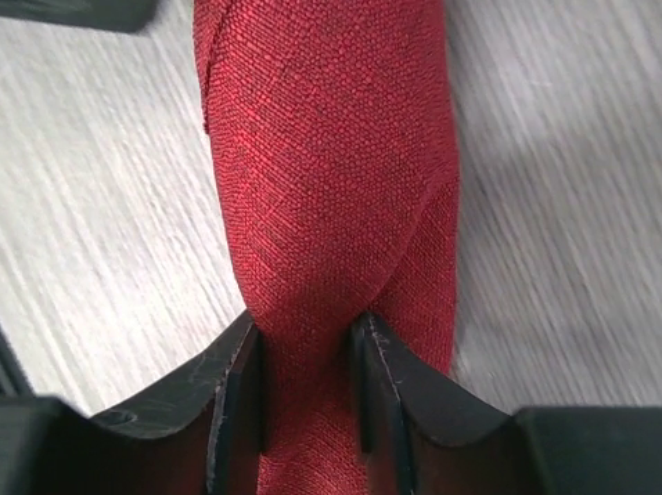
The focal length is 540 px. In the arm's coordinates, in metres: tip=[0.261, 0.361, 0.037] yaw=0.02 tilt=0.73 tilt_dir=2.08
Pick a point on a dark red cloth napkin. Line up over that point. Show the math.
Dark red cloth napkin: at (319, 24)
Where the gripper would land: (342, 301)
Offset right in the picture ≈ 0.013 m (measured in the arm's xy plane; from this camera angle, the point appears left of the landing spot)
Offset up in the picture ≈ 0.072 m
Picture right, in the arm's axes = (cos(yaw), sin(yaw)) = (cos(0.02), sin(0.02)) = (1.000, 0.020)
Picture up, in the arm's axes = (-sin(yaw), cos(yaw)) = (-0.020, 1.000)
Move = offset right · picture right + offset up · picture up = 0.013 · (1.000, 0.020) + 0.072 · (-0.020, 1.000) = (0.012, 0.072) m
Target = tip + move = (0.261, 0.361) + (0.012, 0.072) = (0.273, 0.433) m
Length of the move = √(0.012² + 0.072²) = 0.073 m
Already lined up (within 0.02 m)? 0.073 ≥ 0.02, so no
